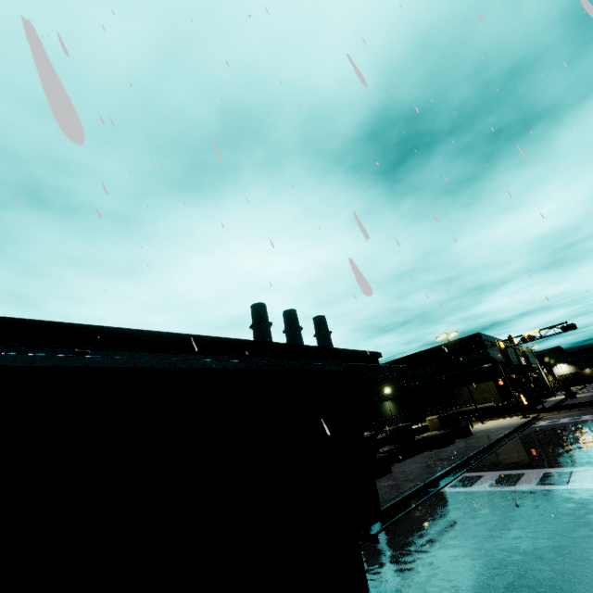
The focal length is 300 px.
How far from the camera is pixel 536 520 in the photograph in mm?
6852

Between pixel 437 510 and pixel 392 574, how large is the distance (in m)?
3.91

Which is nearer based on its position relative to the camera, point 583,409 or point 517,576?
point 517,576

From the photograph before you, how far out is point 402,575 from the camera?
18.5ft

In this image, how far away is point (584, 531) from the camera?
5.94 m

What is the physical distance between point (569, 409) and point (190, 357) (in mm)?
37736

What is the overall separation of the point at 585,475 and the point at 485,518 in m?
4.59

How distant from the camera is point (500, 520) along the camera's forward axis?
7.24 m

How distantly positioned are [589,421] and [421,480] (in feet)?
57.9

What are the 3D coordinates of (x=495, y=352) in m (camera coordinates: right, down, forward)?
(30.44, 8.58, 45.41)

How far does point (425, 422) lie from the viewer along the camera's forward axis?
25281 mm

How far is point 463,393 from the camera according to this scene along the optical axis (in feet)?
126

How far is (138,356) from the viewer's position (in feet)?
12.4

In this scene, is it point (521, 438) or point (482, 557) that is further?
point (521, 438)

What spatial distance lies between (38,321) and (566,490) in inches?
929

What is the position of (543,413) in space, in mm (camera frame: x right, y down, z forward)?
(24919, 11828, 29922)

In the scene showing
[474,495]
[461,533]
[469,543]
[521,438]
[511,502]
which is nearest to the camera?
[469,543]

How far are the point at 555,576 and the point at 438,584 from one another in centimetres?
179

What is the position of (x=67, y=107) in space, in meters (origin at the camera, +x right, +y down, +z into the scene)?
(-0.27, -0.23, 0.35)

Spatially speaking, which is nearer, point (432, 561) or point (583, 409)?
point (432, 561)

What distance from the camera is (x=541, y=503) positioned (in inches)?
306

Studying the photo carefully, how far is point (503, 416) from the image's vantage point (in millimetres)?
33312

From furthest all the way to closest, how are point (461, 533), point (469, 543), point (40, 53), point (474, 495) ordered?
point (474, 495) → point (461, 533) → point (469, 543) → point (40, 53)
